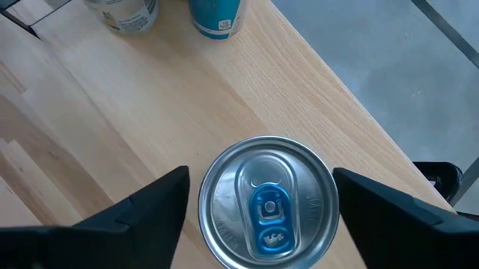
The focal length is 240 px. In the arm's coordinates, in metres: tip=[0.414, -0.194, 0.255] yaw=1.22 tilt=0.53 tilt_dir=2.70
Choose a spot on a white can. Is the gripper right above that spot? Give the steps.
White can: at (129, 16)
Where the gripper would land: (267, 175)
Offset right in the picture ≈ -0.102 m
Offset up in the picture ≈ 0.129 m
Picture right, in the arm's axes = (cos(yaw), sin(yaw)) = (cos(1.22), sin(1.22)) = (0.344, 0.939)
Picture up, in the arm's axes = (-sin(yaw), cos(yaw)) = (-0.939, 0.344)
Move = offset right × picture right + offset up × picture up = -0.102 × (0.344, 0.939) + 0.129 × (-0.939, 0.344) = (-0.156, -0.051) m
New position = tip + move = (0.414, -0.194) + (-0.156, -0.051) = (0.258, -0.245) m
Length of the move = √((-0.156)² + (-0.051)²) = 0.164 m
Lined up (within 0.02 m)? 0.164 ≥ 0.02, so no
